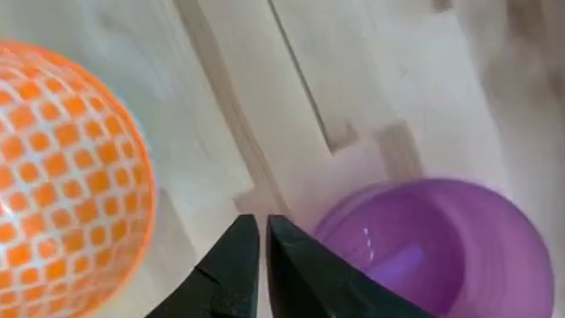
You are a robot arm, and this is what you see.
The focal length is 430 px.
- farther object (the purple bowl at (443, 253) | the orange patterned bowl at (0, 180)): purple bowl
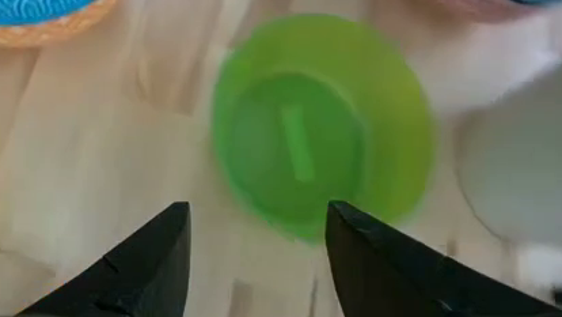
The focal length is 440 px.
- farther object (the point at (344, 241) | the point at (451, 197)): point at (451, 197)
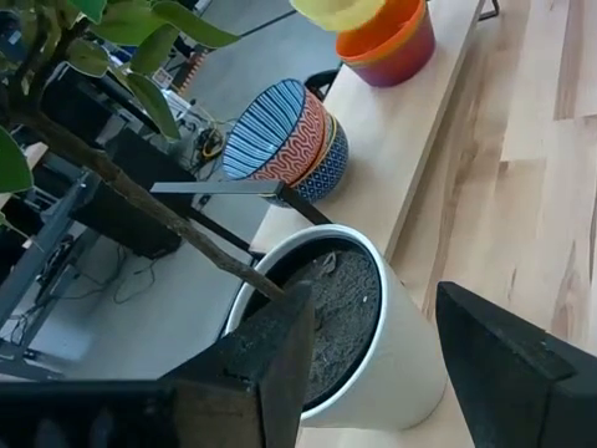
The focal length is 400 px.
- farther object (the point at (595, 75) | the white plant pot at (336, 310)): point at (595, 75)
